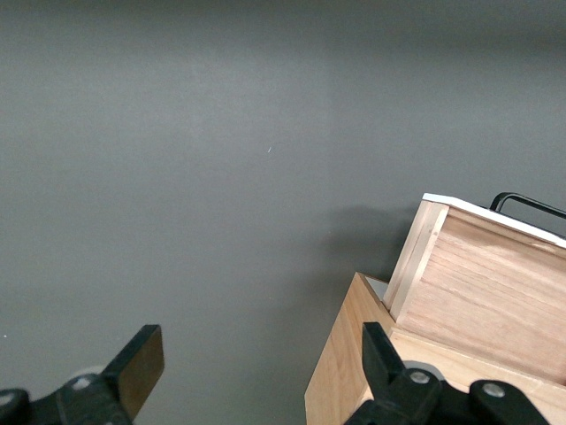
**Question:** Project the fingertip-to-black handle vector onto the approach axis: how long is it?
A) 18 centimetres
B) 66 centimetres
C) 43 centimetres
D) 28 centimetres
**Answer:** D

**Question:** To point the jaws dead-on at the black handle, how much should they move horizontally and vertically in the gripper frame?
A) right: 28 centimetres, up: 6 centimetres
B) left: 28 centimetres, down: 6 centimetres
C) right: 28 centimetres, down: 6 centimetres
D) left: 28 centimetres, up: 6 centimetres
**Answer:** A

